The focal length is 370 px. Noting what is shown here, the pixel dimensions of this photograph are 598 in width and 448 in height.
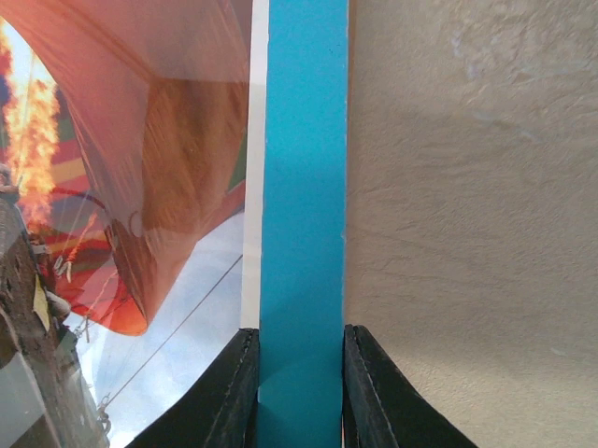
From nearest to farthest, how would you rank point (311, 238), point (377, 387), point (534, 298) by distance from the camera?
1. point (377, 387)
2. point (311, 238)
3. point (534, 298)

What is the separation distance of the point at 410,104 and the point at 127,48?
11.0cm

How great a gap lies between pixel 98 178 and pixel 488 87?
148mm

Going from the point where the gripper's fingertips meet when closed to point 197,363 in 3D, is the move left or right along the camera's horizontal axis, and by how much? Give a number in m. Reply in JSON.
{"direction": "left", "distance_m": 0.037}

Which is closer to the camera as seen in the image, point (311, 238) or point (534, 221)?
point (311, 238)

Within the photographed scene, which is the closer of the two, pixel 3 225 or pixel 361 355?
pixel 361 355

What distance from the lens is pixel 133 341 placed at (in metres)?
0.133

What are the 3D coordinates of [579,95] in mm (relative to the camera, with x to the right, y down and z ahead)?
(98, -44, 127)

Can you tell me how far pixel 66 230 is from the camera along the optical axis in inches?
5.46

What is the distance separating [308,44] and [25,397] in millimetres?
156

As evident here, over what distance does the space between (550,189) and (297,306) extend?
10.3 cm

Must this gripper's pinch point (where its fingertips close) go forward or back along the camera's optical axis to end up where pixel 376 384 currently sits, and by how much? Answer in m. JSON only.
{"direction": "back", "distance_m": 0.034}

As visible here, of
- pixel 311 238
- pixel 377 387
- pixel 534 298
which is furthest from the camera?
pixel 534 298

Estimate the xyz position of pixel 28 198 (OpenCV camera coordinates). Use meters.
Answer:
(-0.106, -0.009, 0.141)

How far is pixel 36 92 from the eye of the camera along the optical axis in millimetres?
143

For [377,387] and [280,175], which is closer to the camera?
[377,387]

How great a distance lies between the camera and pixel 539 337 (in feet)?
0.406

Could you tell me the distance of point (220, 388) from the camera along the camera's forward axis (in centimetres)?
6.1

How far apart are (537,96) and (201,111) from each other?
122 millimetres

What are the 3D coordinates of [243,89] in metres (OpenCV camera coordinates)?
(-0.021, -0.050, 0.136)

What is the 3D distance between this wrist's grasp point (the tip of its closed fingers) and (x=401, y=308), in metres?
0.049

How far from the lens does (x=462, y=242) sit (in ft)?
0.422

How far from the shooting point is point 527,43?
13.0 centimetres

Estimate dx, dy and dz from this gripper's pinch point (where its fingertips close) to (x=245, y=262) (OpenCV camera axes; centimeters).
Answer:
(-2.0, -1.9, 3.6)

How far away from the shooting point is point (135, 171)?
0.137 meters

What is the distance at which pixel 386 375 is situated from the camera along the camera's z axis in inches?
2.53

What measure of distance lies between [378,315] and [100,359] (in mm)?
103
